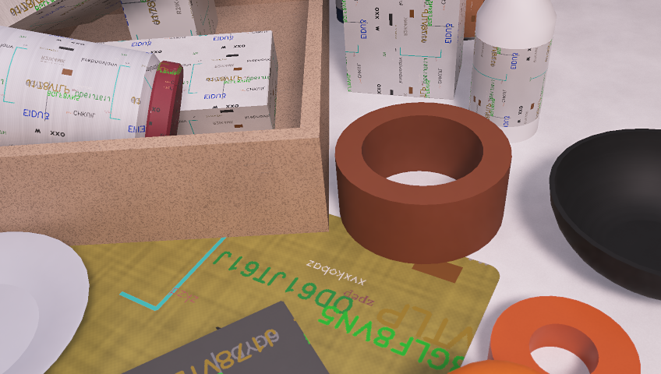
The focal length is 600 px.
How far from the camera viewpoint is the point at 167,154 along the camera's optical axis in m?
0.356

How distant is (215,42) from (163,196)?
0.176 m

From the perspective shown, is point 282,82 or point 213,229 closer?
point 213,229

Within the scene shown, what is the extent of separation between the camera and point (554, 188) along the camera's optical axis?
0.343 meters

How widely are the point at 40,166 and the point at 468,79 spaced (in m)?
0.355

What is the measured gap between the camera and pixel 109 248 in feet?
1.309

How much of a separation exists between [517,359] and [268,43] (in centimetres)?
31.9

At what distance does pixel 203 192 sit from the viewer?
37.5 cm

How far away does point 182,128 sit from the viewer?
468mm

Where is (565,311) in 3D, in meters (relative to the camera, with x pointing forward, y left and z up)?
(0.309, -0.121, -0.064)

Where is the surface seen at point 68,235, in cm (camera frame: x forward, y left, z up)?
(39.8, 17.3, -3.2)

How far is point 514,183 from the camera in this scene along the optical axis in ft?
1.380

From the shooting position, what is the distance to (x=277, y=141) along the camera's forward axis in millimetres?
350

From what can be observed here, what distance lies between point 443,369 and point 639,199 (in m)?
0.181

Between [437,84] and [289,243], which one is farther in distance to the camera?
[437,84]

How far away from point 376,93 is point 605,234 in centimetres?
23.2

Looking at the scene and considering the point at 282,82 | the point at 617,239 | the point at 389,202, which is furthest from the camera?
the point at 282,82

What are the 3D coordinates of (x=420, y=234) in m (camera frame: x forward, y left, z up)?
(0.351, -0.053, -0.028)

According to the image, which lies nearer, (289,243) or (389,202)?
(389,202)

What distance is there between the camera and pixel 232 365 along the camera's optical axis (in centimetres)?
30.7

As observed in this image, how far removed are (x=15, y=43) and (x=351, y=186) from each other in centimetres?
22.2

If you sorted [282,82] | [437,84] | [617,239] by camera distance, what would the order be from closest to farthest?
[617,239] < [437,84] < [282,82]

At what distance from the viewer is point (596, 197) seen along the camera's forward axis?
38.4 cm
